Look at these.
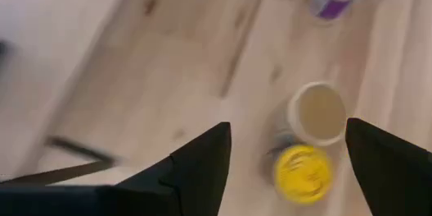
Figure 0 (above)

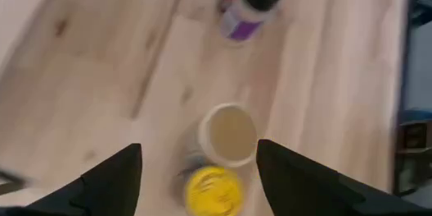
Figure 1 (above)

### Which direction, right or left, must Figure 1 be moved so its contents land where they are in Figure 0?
right

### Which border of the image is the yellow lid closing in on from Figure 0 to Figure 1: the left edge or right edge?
left edge

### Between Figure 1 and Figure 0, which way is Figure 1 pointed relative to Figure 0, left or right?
right

